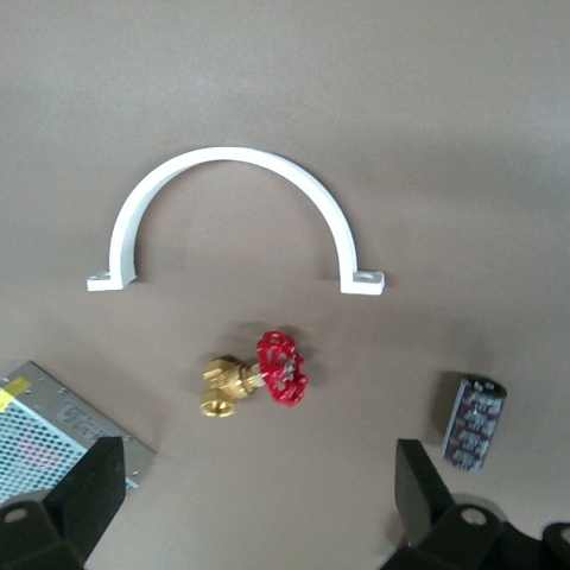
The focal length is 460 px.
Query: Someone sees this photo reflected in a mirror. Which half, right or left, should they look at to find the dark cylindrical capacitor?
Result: Left
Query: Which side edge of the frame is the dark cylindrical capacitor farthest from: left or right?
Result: Left
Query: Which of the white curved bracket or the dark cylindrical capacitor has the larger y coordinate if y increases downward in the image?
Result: The dark cylindrical capacitor
